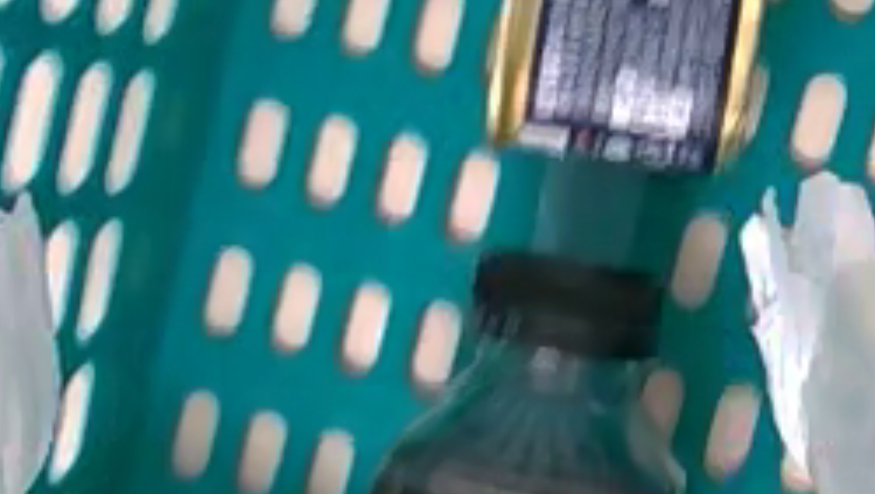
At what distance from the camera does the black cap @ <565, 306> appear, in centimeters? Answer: Around 27.2cm.
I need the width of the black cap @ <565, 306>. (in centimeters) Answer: My estimate is 1.8cm.
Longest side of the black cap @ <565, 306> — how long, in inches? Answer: Estimated 1.5in.
